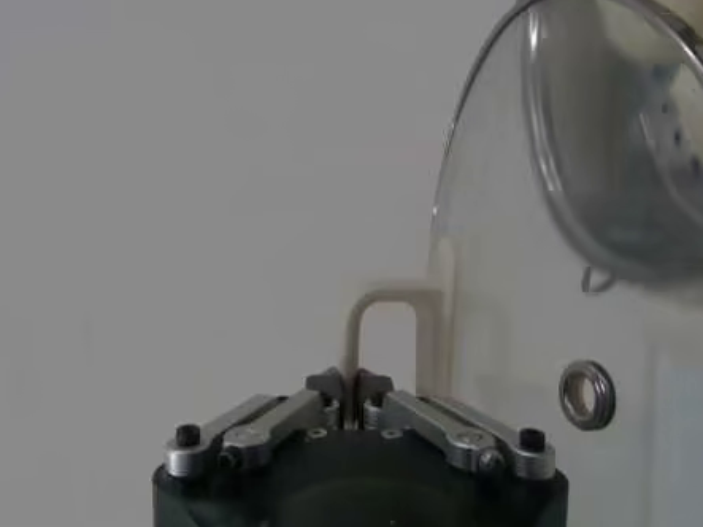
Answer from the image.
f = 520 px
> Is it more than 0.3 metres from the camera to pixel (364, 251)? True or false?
True.
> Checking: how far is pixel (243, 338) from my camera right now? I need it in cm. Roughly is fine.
55
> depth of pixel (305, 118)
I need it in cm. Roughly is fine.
53
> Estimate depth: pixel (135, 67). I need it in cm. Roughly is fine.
51
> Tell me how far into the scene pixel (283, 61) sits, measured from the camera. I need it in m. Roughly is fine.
0.52
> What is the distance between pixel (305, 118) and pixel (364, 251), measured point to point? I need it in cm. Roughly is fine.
15
